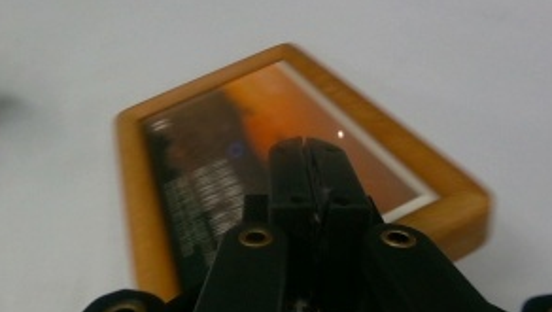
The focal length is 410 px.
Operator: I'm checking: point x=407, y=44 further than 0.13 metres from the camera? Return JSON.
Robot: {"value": true}
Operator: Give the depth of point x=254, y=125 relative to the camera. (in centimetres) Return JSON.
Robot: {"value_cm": 20.5}
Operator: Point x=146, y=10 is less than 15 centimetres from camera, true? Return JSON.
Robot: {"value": false}
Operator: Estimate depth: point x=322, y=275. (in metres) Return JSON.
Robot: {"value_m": 0.080}
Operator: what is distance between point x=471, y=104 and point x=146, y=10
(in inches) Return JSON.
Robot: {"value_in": 10.6}
